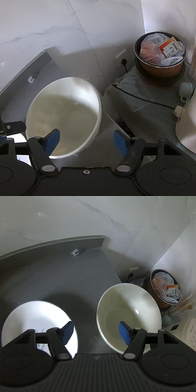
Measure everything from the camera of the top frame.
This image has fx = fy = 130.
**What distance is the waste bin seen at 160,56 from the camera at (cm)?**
roughly 43.7 centimeters

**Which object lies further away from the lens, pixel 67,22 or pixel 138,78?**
pixel 138,78

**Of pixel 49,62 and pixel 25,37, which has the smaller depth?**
pixel 25,37

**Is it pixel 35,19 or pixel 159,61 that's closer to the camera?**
pixel 35,19

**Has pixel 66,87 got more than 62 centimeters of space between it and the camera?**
nope

